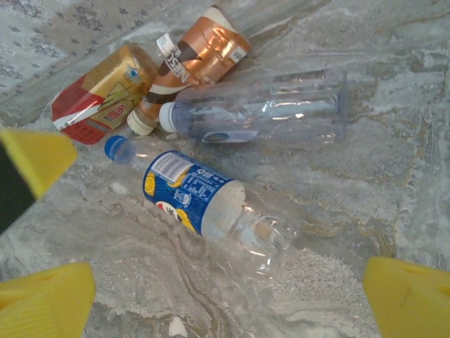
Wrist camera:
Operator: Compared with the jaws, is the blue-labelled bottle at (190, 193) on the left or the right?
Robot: Going by the photo, left.
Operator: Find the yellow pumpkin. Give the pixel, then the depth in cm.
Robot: I don't see the yellow pumpkin anywhere in the frame.
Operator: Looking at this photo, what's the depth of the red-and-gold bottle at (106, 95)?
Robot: Depth: 31.9 cm.
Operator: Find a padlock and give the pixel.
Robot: I can't find the padlock in this picture.
